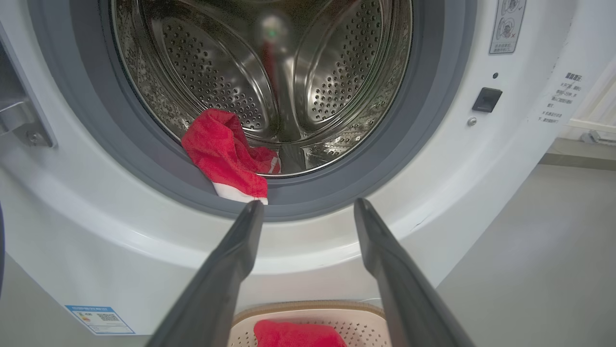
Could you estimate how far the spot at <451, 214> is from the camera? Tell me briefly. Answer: I'd say 28.6 centimetres.
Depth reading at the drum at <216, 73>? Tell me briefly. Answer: Approximately 50.0 centimetres.
